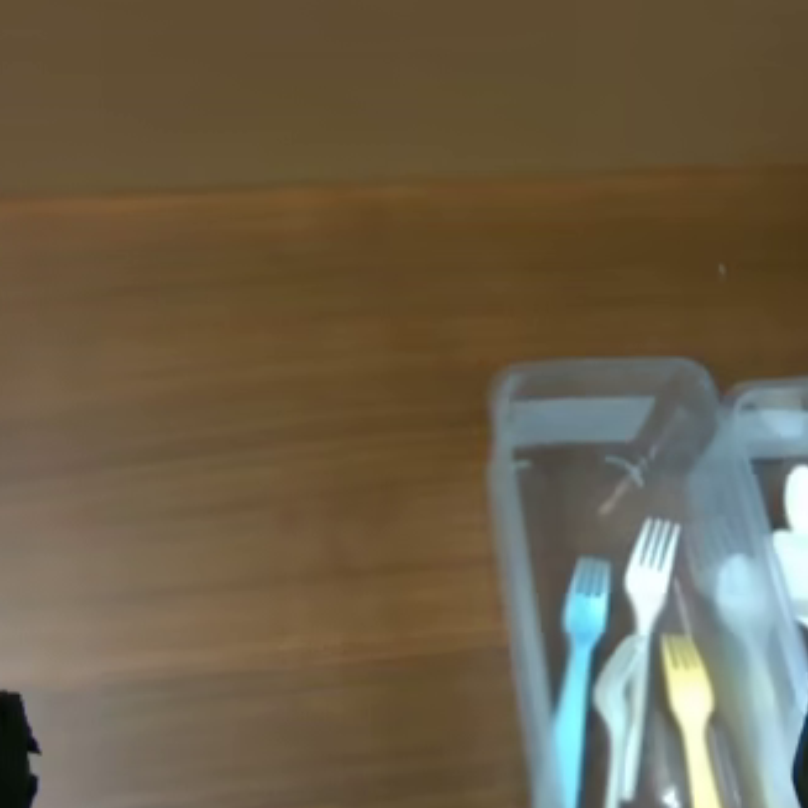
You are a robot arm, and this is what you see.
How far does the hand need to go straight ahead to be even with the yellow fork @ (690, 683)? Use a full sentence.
The yellow fork @ (690, 683) lies ahead of the gripper tips, along the gripper axis, by 0.301 m.
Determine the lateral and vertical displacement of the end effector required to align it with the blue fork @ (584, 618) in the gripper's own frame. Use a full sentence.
It's 0.103 m right and 0.246 m down in the gripper's frame.
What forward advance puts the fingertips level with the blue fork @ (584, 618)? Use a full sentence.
The fingertips would come level with the blue fork @ (584, 618) after a forward move of 0.334 m.
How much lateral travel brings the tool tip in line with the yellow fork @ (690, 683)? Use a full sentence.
To line the gripper up with the yellow fork @ (690, 683), it needs to move 0.164 m right.
